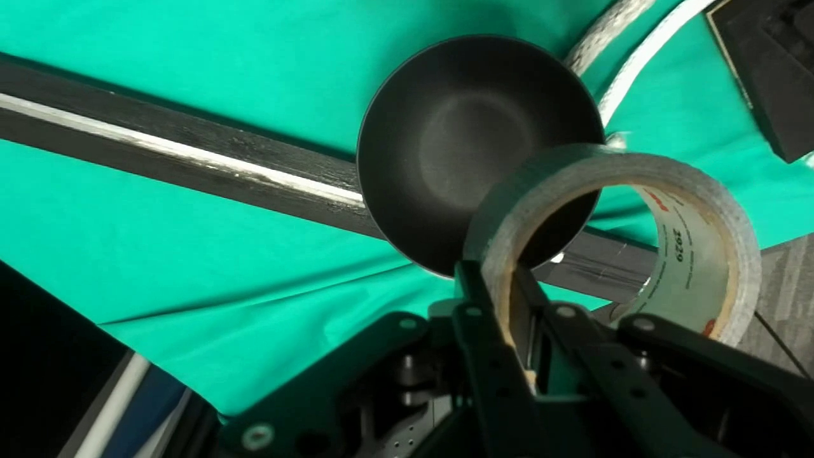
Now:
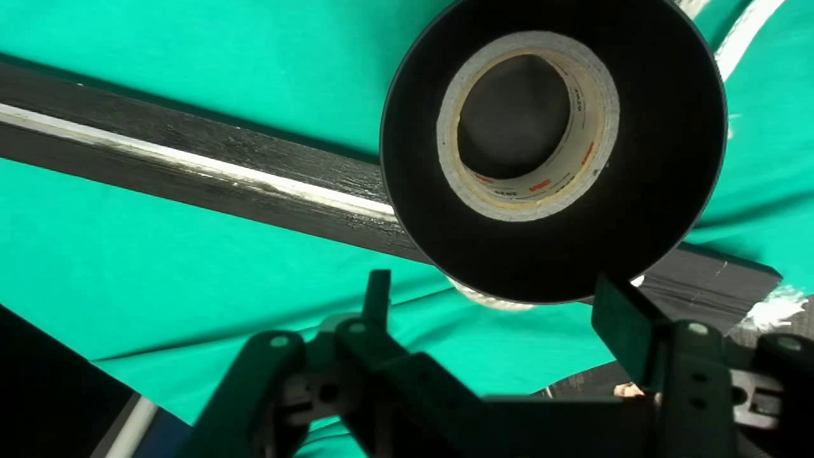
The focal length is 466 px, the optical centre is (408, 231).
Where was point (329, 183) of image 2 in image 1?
[314, 176]
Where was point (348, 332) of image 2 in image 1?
on the gripper
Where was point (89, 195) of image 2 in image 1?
[107, 180]
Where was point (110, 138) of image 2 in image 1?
[133, 135]
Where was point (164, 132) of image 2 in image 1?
[180, 132]
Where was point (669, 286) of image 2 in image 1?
[583, 262]
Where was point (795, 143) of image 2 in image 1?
[673, 154]
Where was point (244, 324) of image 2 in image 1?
[236, 292]
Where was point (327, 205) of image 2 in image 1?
[312, 194]
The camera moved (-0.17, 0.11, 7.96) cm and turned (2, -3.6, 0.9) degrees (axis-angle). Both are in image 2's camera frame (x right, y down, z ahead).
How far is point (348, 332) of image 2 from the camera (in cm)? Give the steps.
Match in image 1: it moves with the camera, so can't triangulate
Estimated depth ~ 11.7 cm
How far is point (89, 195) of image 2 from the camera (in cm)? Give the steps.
Match in image 1: (107, 180)
Lens distortion: small
With the camera's turn undone = (107, 180) rotated by (-2, 3.6, -0.9) degrees = (147, 202)
Shift in x = 147 - 89 = 58 px
Pixels from centre = 147 - 408 = -261 px
Depth = (focal length * move right - pixels from centre * move ahead) / shift = (466 * (-0.17) - (-261) * 7.96) / 58 = (-79.22 - (-2077.56)) / 58 = 1998.34 / 58 = 34.5 cm
